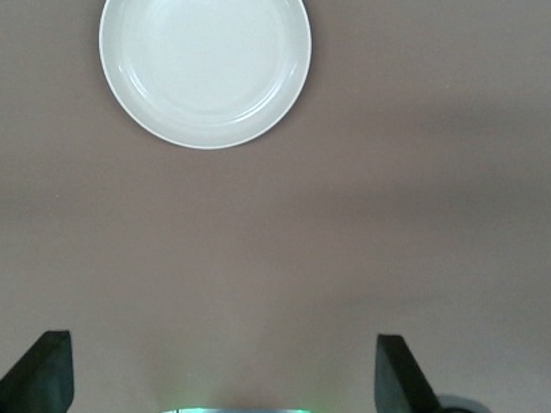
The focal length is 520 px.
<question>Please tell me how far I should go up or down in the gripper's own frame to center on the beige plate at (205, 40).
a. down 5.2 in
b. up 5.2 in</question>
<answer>b. up 5.2 in</answer>
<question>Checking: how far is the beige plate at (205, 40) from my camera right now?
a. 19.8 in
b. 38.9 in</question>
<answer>a. 19.8 in</answer>
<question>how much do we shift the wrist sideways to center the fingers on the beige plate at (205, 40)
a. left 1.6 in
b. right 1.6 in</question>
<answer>a. left 1.6 in</answer>
